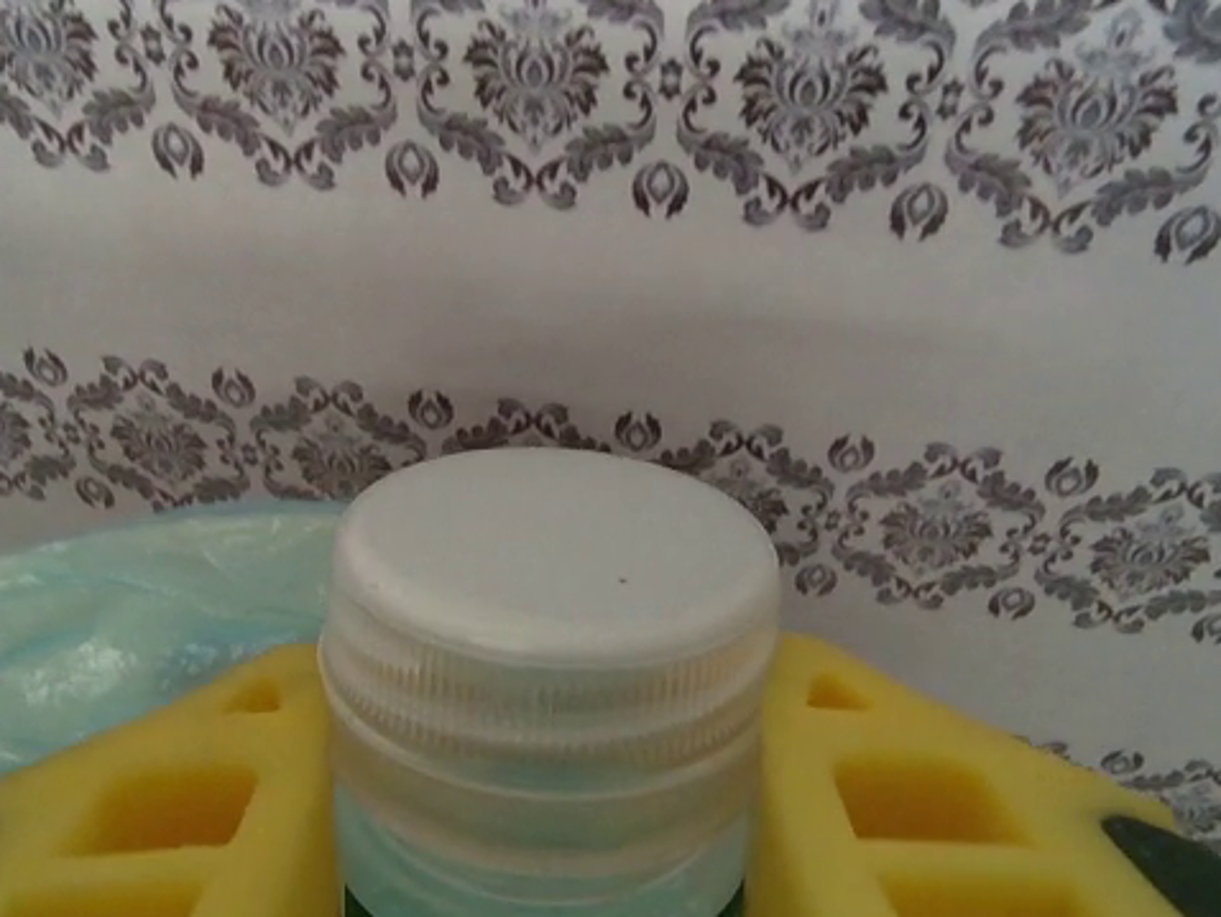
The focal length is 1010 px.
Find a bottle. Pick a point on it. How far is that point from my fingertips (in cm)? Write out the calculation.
Where the fingertips would meet: pixel (546, 707), depth: about 9.3 cm
Bottle: pixel (547, 647), depth: about 6.6 cm
Ahead = object depth - fingertip depth = 6.6 - 9.3 = -2.7 cm
Right of the fingertips: about 0.0 cm
Down from the fingertips: about -1.4 cm
Distance = sqrt(ahead^2 + right^2 + down^2) = sqrt((-2.7)^2 + 0.0^2 + (-1.4)^2) = 3.0 cm
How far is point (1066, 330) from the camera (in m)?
0.24
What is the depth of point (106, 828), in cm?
6.3
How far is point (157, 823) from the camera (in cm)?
6.7
